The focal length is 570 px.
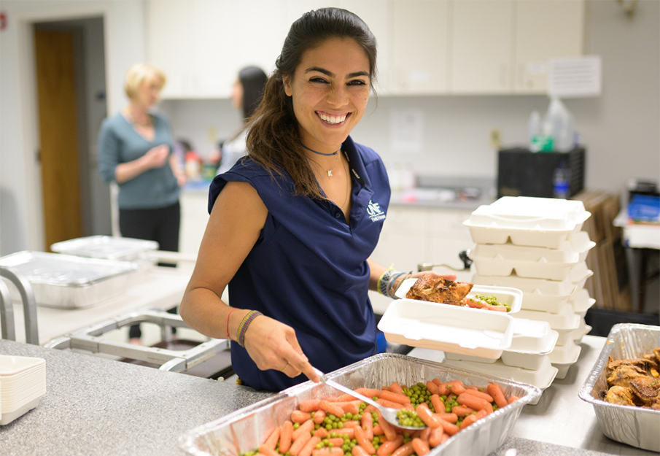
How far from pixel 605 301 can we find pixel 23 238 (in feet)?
16.2

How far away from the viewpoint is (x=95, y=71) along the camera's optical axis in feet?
19.5

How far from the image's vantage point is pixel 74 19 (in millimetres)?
5738

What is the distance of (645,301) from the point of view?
363 centimetres

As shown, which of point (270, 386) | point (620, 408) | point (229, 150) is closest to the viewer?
point (620, 408)

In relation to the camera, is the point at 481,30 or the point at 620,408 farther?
the point at 481,30

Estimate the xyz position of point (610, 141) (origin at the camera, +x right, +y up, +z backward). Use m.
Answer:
(1.88, 0.58, -3.83)

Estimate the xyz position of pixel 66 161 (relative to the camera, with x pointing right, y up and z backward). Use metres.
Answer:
(-2.74, 0.69, -5.94)

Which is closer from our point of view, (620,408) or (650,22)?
(620,408)

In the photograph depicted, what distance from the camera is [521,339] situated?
1229 millimetres

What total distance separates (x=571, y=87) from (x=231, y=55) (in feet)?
8.22

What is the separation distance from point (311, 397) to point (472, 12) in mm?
3332

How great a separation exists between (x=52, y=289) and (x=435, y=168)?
3029 mm

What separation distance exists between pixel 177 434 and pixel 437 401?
19.2 inches

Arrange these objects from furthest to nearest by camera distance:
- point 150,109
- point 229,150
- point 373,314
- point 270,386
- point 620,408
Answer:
1. point 150,109
2. point 229,150
3. point 373,314
4. point 270,386
5. point 620,408

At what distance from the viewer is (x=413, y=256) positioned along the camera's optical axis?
3.94 m

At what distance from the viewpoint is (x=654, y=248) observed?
2.97 m

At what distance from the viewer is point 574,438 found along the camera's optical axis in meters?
1.12

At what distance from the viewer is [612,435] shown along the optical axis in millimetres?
1083

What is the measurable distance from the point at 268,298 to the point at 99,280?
105 centimetres

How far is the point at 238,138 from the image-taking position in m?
3.25

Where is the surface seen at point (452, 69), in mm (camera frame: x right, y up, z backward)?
(829, 1071, -3873)
